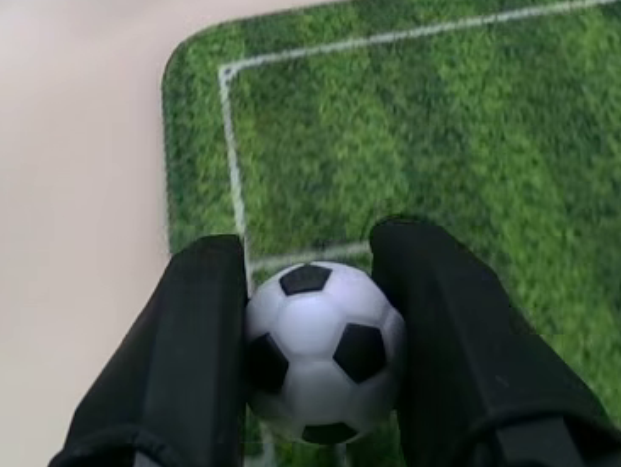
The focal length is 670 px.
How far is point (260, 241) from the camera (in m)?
0.129
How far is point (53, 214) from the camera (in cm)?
14.0
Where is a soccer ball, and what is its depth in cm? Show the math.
Location: (323, 326)
Opposite edges: (325, 262), (325, 444)
Apparent size = 444 − 262 = 182 px
True size ≈ 2.2 cm
Distance = focal length × true size / apparent size = 670 × 2.2 / 182 = 8.1 cm
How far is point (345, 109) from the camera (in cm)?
14.4
